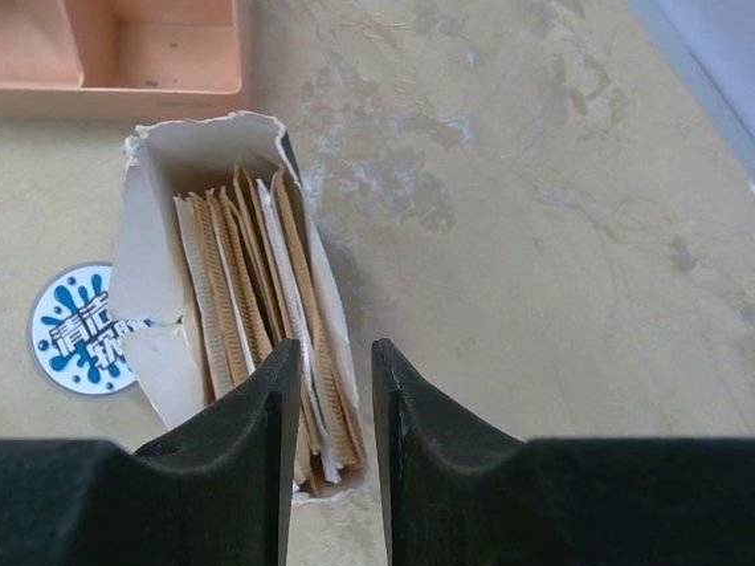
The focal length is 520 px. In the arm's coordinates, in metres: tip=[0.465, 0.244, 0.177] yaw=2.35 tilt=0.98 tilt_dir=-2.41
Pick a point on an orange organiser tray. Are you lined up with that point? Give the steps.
Orange organiser tray: pixel (114, 44)
Where the gripper would land if lowered vertically: (330, 346)
Offset right in the picture ~ -0.123 m
Offset up in the picture ~ 0.177 m
Picture right, in the arm's axes = (cos(yaw), sin(yaw)) = (cos(2.35), sin(2.35)) = (-0.703, 0.711)
Picture up, in the arm's axes = (-sin(yaw), cos(yaw)) = (-0.711, -0.703)
Move = offset right * picture right + offset up * picture up = -0.123 * (-0.703, 0.711) + 0.177 * (-0.711, -0.703) = (-0.039, -0.212) m
Target = tip + move = (0.465, 0.244) + (-0.039, -0.212) = (0.426, 0.032) m
Length of the move = sqrt((-0.039)**2 + (-0.212)**2) = 0.216 m
Lined up (within 0.02 m)? 0.216 >= 0.02, so no
